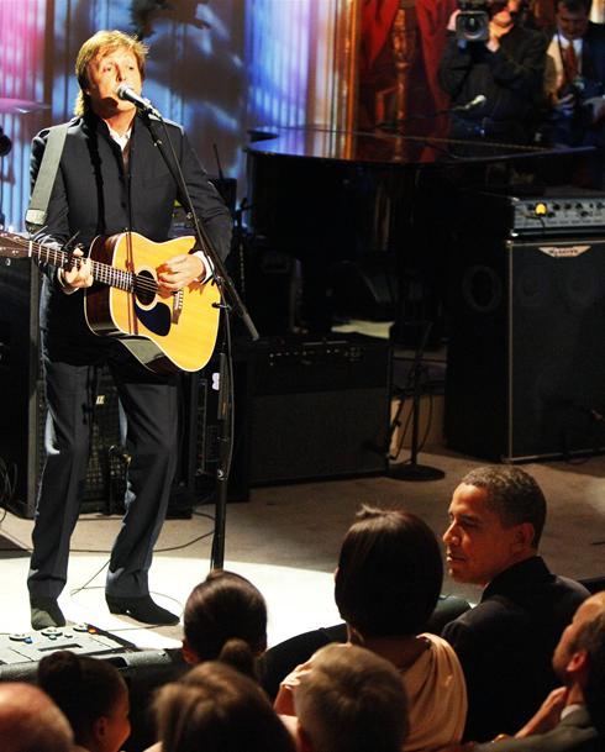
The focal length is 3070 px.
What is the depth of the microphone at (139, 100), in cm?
865.8
